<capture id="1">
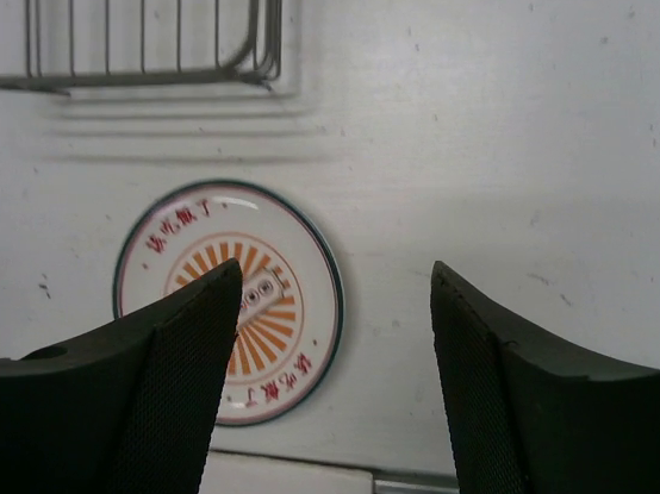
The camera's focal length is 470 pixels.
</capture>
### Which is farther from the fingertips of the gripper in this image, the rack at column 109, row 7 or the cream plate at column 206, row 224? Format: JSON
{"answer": "rack"}

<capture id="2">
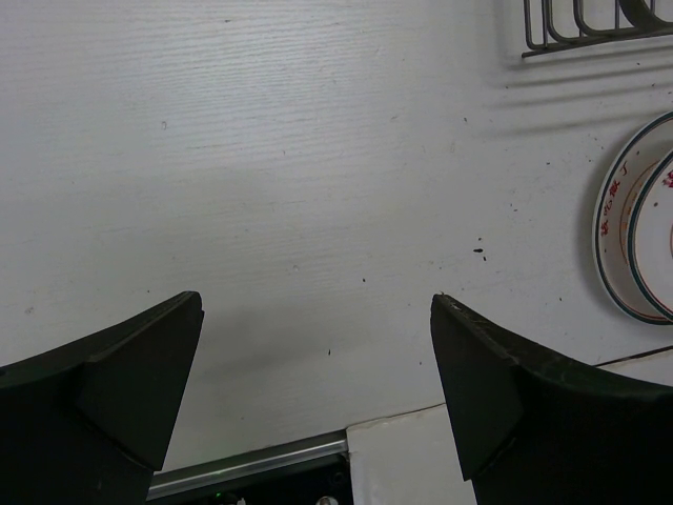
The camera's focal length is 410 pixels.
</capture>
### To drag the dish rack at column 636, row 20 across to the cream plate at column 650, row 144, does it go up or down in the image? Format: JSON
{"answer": "down"}

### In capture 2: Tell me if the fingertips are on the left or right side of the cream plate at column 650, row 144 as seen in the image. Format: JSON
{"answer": "left"}

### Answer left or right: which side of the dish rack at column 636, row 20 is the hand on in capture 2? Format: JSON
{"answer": "left"}

